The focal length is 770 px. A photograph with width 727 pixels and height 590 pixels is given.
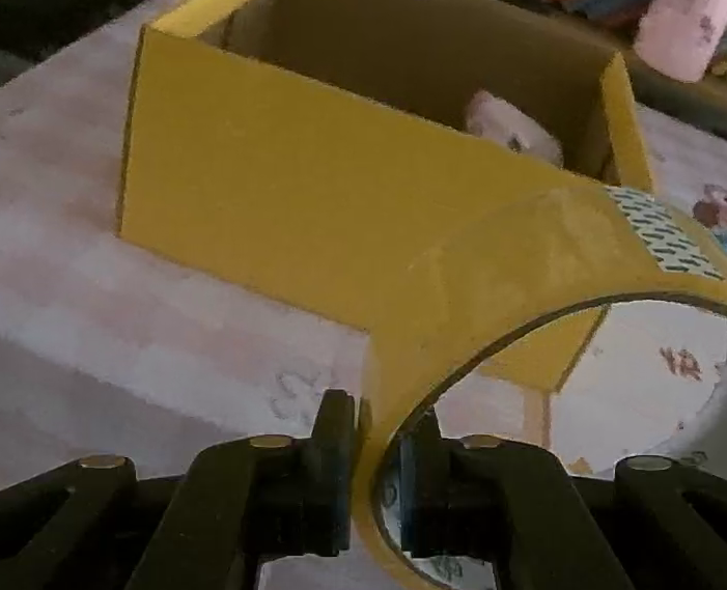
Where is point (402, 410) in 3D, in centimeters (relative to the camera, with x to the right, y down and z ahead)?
(0.6, 1.6, 10.9)

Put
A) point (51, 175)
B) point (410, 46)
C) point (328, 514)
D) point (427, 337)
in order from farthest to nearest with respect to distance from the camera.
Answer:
point (410, 46) > point (51, 175) > point (427, 337) > point (328, 514)

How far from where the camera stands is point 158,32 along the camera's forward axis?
311 mm

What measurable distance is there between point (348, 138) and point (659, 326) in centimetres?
24.7

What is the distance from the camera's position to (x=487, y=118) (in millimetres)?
429

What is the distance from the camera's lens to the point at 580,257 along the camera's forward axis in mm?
110

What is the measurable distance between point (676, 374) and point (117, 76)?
1.362 ft

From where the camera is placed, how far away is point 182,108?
0.33m

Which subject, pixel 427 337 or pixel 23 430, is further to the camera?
pixel 23 430

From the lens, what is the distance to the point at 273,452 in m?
0.10

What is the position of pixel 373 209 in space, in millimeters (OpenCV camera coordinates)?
(4, -37, 337)

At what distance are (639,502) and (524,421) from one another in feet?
0.93

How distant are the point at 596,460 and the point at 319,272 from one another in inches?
6.27

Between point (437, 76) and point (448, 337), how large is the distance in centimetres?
42.6

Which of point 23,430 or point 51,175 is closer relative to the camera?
point 23,430

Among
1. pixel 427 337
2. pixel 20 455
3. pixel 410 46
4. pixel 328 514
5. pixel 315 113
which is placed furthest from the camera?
pixel 410 46

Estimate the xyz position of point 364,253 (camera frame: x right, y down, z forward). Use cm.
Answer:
(0.0, -1.9, 35.2)

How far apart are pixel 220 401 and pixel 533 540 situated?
258mm

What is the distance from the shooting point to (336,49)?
1.678ft

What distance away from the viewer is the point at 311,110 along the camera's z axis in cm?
31.7

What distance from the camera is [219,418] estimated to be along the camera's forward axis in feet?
1.04

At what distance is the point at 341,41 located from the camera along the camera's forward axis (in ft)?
1.66

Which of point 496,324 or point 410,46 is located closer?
point 496,324
